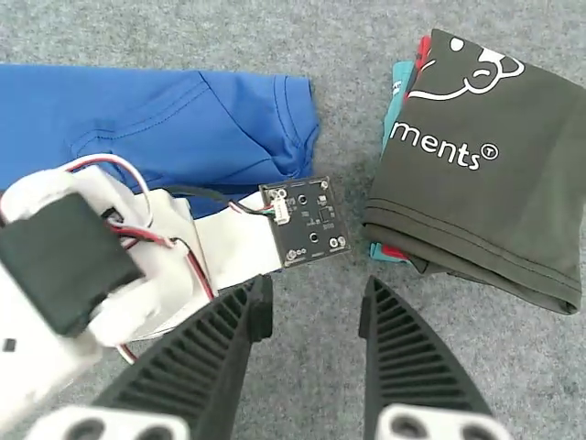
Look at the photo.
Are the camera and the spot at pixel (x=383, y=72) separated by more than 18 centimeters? Yes.
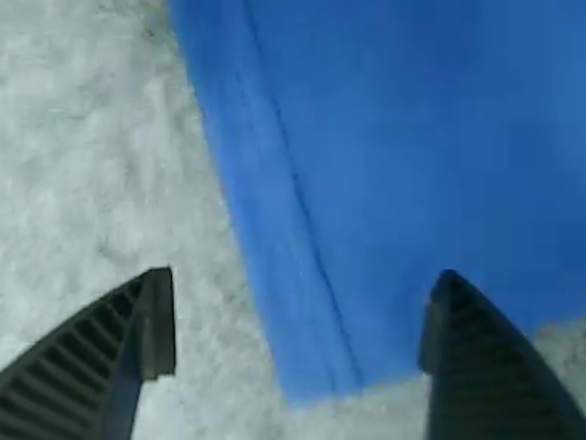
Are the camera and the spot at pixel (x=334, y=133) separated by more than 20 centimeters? No.
